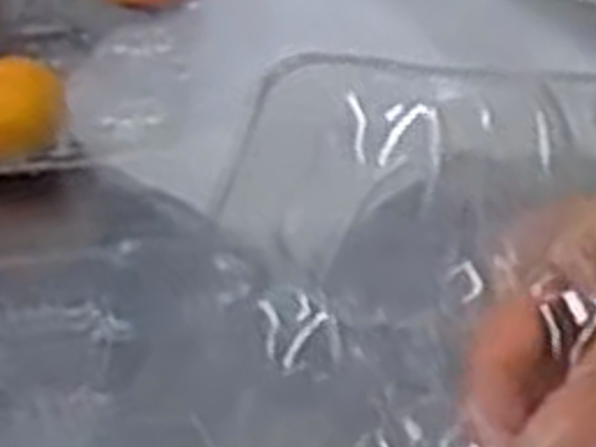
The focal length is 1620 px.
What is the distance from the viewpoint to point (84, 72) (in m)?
0.74

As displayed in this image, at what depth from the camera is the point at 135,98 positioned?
72.4 centimetres

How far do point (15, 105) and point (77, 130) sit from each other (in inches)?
1.22

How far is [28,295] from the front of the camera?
0.54m

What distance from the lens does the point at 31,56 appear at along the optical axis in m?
0.76

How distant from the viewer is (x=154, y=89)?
728 mm

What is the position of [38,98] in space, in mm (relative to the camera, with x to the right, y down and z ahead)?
(-115, -56, 716)

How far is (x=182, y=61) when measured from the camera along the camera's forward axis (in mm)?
740

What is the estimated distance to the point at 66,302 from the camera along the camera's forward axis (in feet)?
1.78

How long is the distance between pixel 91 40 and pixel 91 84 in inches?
1.87

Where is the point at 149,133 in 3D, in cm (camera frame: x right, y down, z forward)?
(-6.5, -4.0, 70.7)

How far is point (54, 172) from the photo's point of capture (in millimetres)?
699

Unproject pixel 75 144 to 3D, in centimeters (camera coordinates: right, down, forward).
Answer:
(-9.7, -3.4, 70.2)

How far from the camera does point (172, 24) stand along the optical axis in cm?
76.2
